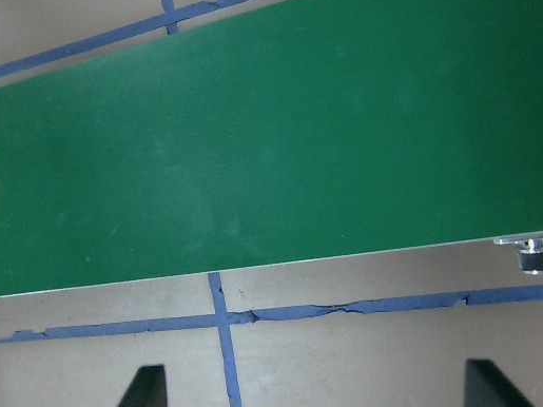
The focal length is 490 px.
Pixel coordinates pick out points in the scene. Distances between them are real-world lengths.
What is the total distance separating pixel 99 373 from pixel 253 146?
0.881 ft

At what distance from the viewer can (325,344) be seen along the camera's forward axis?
362 millimetres

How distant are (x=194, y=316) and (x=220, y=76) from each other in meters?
0.199

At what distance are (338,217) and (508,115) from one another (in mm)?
104

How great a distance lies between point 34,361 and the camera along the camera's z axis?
0.452 meters

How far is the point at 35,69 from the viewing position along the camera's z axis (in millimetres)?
424

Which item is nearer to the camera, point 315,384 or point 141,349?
point 315,384

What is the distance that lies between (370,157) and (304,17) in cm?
8.8

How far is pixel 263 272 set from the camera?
1.226ft

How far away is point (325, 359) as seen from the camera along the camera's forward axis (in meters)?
0.363

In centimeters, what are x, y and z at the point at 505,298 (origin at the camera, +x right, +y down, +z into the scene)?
(15.4, 6.3, 32.0)

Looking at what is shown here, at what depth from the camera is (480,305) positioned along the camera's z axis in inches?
12.83

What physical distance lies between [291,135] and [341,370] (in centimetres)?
18.4

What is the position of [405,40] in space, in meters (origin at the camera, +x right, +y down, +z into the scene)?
(0.072, -0.088, 0.260)

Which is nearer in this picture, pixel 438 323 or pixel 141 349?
pixel 438 323

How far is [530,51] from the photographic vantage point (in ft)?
0.797

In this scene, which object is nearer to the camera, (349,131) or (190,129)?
(349,131)

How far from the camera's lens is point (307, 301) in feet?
1.195

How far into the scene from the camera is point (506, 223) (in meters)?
0.251

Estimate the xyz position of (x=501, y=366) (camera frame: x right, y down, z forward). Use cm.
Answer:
(15.4, 10.9, 32.5)

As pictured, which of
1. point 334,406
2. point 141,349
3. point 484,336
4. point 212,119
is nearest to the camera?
point 212,119

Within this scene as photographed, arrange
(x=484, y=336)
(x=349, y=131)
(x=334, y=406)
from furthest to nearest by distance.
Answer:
(x=334, y=406)
(x=484, y=336)
(x=349, y=131)

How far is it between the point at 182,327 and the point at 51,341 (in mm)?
136
